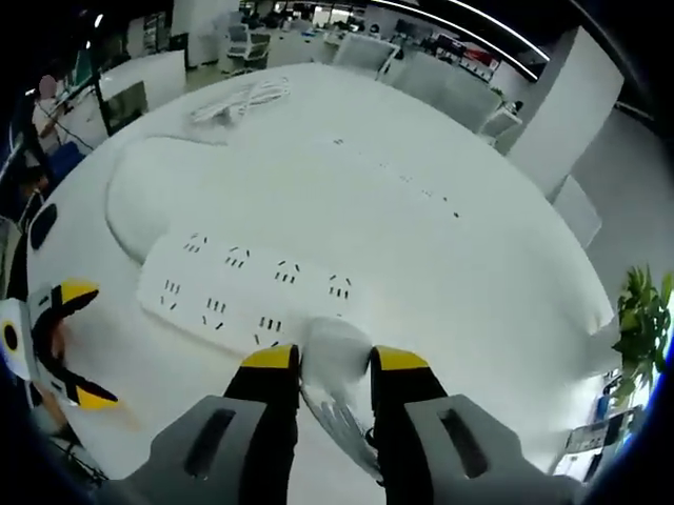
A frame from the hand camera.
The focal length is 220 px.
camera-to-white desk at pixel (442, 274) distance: 25.6 centimetres
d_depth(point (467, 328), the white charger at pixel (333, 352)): 12.2 centimetres
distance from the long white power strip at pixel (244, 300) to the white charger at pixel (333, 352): 8.7 centimetres
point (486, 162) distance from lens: 51.1 centimetres
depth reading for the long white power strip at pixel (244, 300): 15.7 centimetres
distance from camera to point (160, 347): 14.5 centimetres
